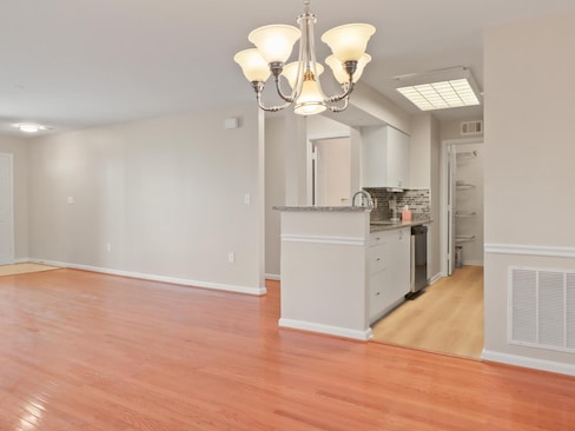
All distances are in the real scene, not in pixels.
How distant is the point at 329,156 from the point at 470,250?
3.29 meters

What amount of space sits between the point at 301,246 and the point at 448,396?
67.9 inches

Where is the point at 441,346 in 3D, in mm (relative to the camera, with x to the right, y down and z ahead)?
(1184, 1019, 3444)

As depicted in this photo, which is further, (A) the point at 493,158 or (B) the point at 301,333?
(B) the point at 301,333

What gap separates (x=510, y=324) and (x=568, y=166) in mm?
1124

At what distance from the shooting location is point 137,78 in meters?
4.16

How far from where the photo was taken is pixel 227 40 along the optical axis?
326 cm

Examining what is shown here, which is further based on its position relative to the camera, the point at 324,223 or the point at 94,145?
the point at 94,145

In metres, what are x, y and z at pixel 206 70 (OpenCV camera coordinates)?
(-0.76, -1.36, 3.96)

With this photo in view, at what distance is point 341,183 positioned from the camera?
6949mm

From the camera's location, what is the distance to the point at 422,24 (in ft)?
10.1

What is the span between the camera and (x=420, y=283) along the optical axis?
18.0 ft

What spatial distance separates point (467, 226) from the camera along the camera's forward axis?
8.21 meters

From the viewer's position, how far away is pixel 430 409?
241cm

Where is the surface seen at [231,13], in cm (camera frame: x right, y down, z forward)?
(-37, -133, 280)

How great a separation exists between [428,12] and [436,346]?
243cm

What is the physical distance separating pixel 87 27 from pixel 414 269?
422cm

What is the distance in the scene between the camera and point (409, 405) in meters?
2.44

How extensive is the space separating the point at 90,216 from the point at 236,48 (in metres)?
4.76

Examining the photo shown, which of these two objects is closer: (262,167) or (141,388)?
(141,388)

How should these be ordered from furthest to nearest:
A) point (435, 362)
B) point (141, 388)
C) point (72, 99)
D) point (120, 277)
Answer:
point (120, 277) > point (72, 99) > point (435, 362) > point (141, 388)

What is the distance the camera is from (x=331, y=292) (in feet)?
12.3

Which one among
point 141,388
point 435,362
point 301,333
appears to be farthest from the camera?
point 301,333
